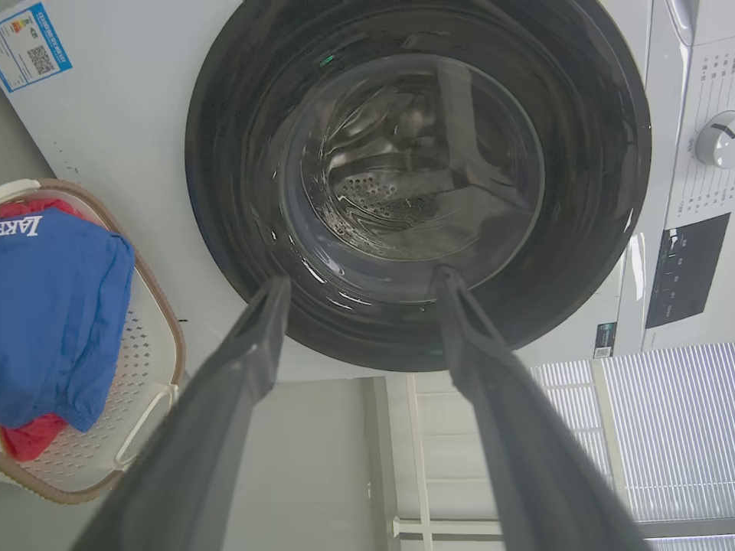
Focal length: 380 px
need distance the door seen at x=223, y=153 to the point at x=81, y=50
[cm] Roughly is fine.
20
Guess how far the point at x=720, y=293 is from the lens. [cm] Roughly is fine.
49
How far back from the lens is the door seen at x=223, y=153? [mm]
407
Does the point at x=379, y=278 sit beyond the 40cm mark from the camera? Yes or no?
yes
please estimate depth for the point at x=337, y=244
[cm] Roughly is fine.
54
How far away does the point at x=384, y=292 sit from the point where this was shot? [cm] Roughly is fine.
55
